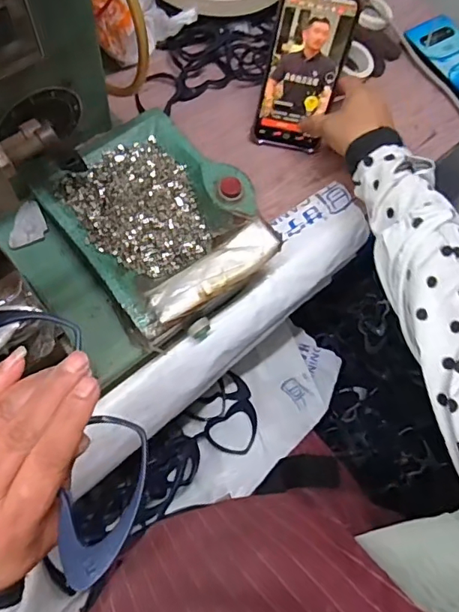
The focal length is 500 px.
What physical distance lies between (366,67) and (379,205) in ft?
0.857

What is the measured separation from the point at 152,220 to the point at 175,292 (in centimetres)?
7.4

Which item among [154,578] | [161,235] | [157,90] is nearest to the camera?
[154,578]

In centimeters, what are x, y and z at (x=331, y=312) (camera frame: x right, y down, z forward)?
(20.0, 0.2, 103.1)

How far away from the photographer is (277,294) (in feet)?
1.686

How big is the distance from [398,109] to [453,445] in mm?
414

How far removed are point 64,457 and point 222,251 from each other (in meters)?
0.242

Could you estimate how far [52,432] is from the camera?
0.817ft

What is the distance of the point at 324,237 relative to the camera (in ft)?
1.765

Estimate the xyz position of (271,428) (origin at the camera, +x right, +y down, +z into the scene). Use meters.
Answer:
(0.047, 0.140, 0.631)

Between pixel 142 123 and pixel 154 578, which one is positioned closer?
pixel 154 578

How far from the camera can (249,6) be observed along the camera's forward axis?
0.548m

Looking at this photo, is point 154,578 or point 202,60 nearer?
point 154,578

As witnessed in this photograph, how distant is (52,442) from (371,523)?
0.349 m

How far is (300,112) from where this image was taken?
526 millimetres

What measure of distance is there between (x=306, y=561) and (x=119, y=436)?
0.741 feet

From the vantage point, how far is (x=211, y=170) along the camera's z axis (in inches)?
18.37

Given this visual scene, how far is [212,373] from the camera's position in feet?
1.644

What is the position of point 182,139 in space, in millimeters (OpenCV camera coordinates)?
(-47, -167, 474)

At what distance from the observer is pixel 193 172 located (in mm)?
465

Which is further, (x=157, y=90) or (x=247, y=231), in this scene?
(x=157, y=90)

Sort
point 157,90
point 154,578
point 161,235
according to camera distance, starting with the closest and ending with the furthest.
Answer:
point 154,578, point 161,235, point 157,90

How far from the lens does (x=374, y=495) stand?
3.171 ft
